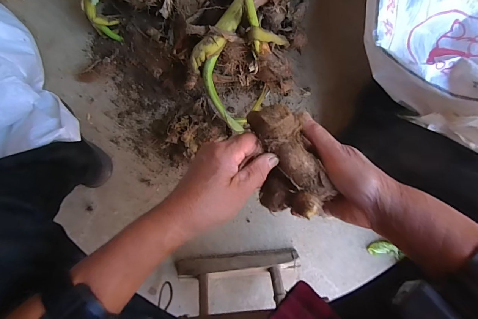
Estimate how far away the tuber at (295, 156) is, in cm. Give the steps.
Endpoints: (255, 110), (309, 218)
Real size ≈ 11.7 cm
Size in the image = √((309 − 255)² + (218 − 110)²) = 121 px
Focal length ≈ 290 px
Distance = focal length × real size ÷ size in the image = 290 × 11.7 ÷ 121 = 28.0 cm
